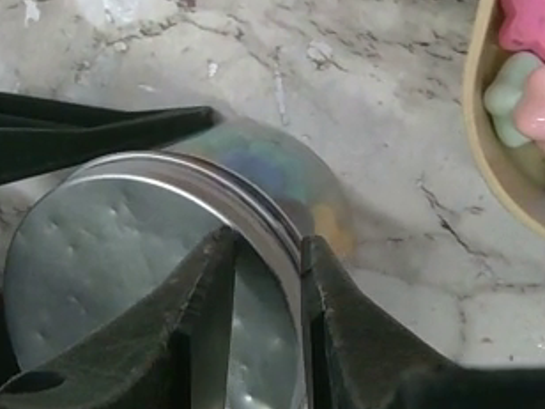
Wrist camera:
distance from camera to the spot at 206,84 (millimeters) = 220
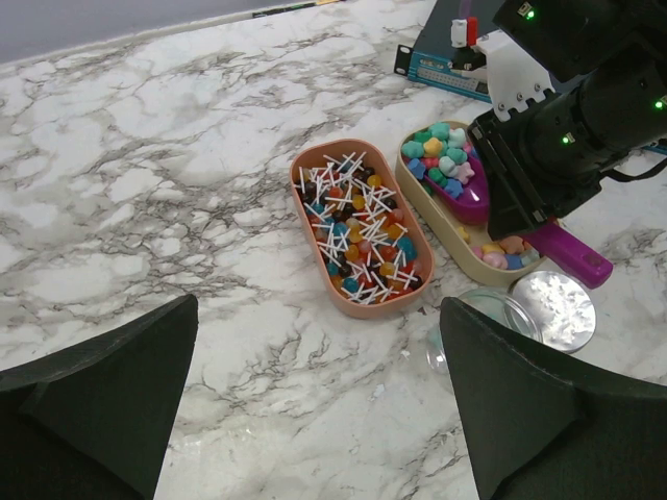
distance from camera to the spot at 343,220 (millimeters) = 423
